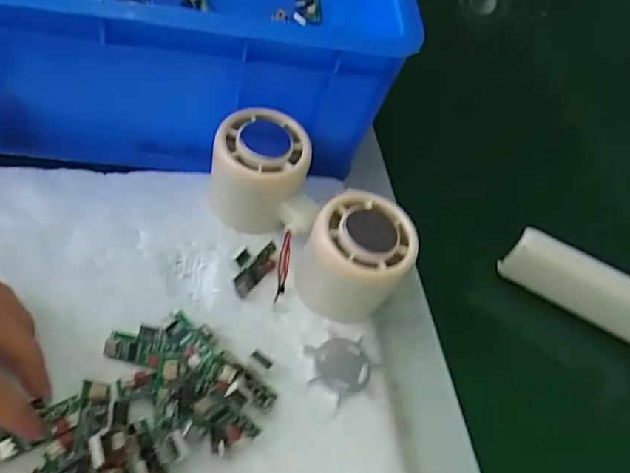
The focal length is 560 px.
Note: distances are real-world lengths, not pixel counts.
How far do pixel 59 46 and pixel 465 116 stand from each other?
104.4cm

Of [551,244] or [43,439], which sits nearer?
[43,439]

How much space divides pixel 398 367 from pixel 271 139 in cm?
15.6

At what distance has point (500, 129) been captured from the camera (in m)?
1.280

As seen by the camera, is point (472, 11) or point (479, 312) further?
point (472, 11)

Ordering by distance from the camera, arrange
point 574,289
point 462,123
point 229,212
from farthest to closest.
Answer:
point 462,123 > point 574,289 > point 229,212

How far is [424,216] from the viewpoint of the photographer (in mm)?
1584

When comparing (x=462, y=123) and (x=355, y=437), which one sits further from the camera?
(x=462, y=123)

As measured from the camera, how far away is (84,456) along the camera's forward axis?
9.31 inches

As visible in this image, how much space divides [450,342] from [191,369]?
24.5 cm

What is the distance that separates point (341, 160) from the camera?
397 millimetres

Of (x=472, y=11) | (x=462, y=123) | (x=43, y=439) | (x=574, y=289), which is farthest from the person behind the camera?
(x=462, y=123)

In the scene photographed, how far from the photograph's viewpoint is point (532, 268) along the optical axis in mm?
378

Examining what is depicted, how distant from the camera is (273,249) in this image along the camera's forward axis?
330 millimetres

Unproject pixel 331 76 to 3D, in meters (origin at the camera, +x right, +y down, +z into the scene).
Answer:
(0.009, -0.089, 0.313)

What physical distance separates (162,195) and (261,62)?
0.104 meters

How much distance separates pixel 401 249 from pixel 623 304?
0.166 meters

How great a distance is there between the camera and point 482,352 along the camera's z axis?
17.35 inches

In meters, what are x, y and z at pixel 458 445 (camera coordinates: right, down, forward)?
(0.078, 0.115, 0.312)

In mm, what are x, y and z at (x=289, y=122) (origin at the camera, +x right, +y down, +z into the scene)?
(-15, -66, 325)

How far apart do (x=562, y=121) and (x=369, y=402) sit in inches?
45.06

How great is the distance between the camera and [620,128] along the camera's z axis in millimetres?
1260

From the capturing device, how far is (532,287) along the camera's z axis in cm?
38.8
